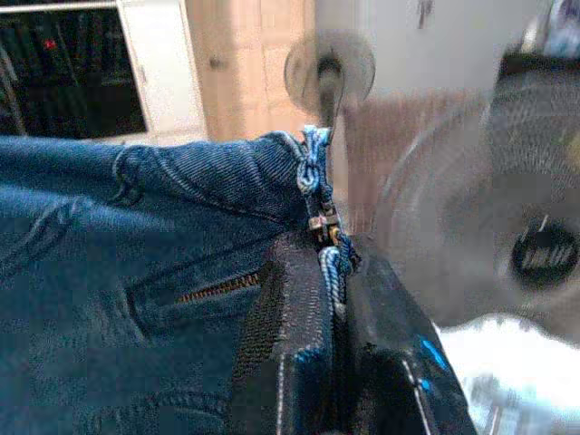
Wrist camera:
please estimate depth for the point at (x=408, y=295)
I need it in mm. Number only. 72
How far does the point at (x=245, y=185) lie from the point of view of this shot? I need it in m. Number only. 0.103
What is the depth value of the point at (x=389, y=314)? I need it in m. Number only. 0.064
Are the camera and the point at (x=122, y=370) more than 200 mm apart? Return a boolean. False
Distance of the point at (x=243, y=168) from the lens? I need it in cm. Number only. 10.3
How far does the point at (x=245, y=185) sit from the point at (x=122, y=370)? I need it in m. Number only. 0.107
